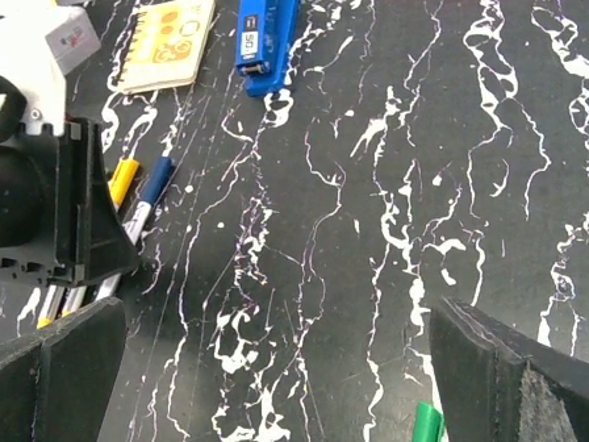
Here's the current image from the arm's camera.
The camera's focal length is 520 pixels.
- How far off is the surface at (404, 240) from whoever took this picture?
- 323 millimetres
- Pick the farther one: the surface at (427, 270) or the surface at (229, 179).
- the surface at (229, 179)
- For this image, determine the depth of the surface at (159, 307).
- 363 millimetres
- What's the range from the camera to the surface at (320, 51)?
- 429 millimetres
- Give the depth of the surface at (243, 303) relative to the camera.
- 341 millimetres
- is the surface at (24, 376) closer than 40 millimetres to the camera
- no
